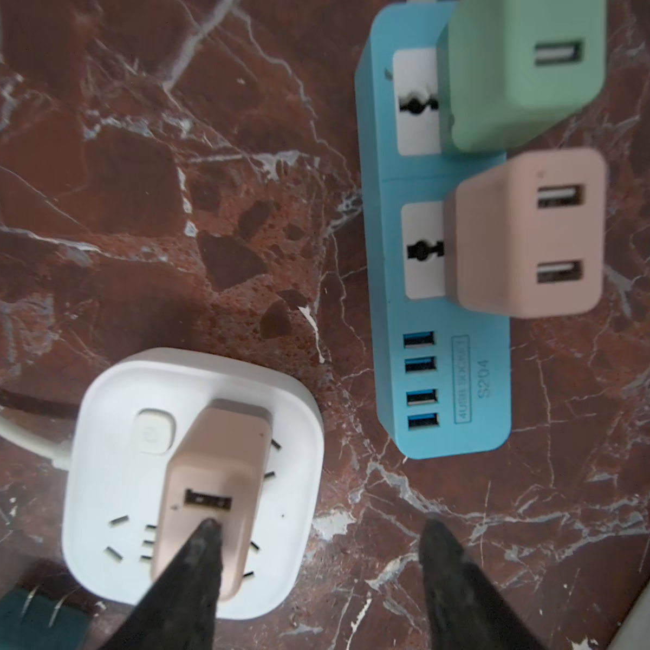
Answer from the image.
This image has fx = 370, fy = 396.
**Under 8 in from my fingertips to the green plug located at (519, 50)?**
Yep

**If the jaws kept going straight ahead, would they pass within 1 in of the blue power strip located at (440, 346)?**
Nope

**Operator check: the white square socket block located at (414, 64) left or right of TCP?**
Right

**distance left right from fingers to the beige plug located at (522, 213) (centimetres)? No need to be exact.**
Right by 5 cm

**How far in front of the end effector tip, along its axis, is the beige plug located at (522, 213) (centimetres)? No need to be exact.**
3 cm

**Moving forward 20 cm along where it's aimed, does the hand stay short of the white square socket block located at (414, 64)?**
Nope

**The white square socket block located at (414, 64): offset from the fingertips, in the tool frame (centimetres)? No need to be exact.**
Right by 4 cm, then up by 11 cm, then forward by 9 cm

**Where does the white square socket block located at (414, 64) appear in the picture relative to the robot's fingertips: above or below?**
Above

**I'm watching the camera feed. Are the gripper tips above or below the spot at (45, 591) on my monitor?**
Above

